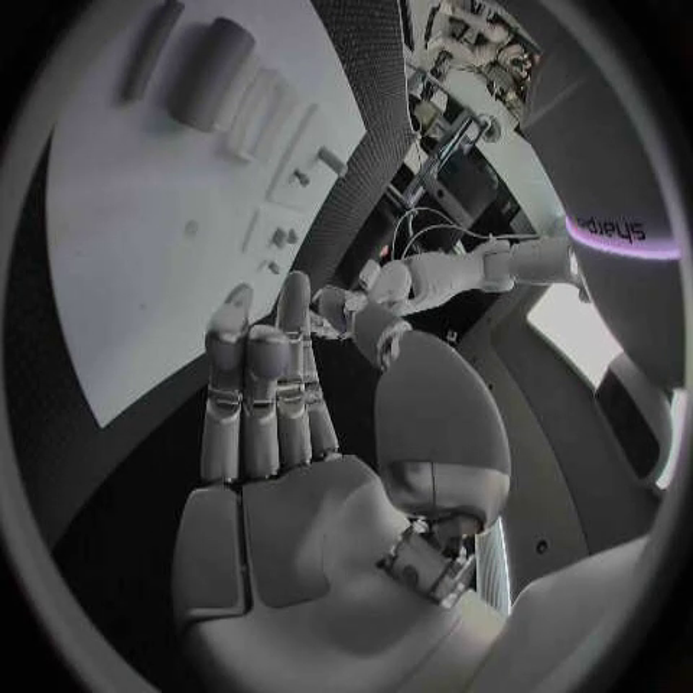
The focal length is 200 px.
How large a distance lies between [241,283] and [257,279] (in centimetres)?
4.1

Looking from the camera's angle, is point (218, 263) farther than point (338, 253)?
No

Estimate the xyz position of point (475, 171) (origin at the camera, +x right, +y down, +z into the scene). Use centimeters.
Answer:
(74.7, -77.7, 76.0)

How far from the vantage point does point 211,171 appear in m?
0.120

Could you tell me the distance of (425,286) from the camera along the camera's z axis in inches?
16.51

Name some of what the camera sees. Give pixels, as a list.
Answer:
- blocks (217, 70)
- board (130, 246)

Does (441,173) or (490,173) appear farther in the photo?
(490,173)

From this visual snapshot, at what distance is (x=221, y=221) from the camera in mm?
168

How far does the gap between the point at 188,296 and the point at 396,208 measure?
1276 millimetres

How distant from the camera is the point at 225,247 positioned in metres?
0.199

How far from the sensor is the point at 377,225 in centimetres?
130.3

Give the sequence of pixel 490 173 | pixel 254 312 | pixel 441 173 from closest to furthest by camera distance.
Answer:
pixel 254 312
pixel 441 173
pixel 490 173

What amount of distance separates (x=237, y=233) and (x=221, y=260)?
0.034 meters

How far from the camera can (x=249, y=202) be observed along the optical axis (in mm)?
185

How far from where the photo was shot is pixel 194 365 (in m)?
0.276

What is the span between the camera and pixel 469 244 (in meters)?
2.124

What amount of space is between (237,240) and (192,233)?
69mm

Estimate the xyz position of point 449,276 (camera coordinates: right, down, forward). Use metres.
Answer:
(0.258, -0.132, 0.410)
